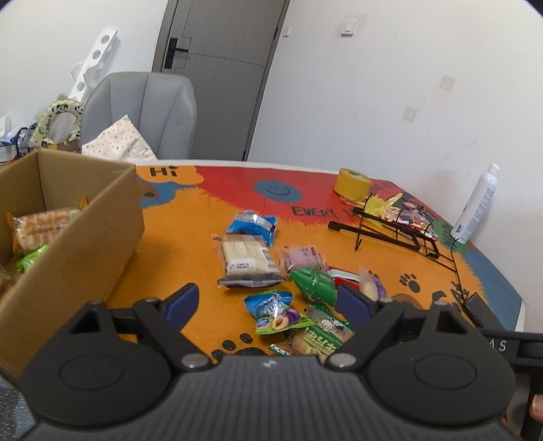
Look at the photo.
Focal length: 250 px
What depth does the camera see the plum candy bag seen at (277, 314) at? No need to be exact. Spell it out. eight inches
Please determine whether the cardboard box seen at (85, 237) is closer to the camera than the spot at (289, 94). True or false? true
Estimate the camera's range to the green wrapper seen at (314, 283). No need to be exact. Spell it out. ten inches
